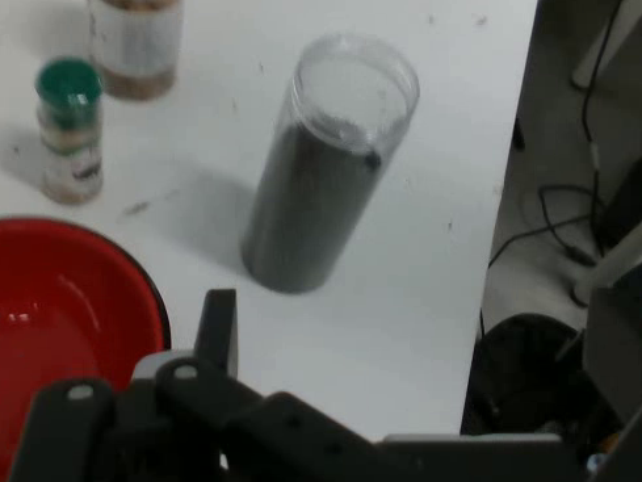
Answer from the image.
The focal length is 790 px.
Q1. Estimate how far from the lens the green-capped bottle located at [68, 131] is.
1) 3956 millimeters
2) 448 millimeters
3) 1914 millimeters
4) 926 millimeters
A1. 2) 448 millimeters

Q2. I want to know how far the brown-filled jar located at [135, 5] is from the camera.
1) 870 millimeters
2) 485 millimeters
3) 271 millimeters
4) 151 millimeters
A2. 2) 485 millimeters

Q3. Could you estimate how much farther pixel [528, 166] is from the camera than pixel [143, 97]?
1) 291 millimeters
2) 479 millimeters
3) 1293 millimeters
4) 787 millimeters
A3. 4) 787 millimeters

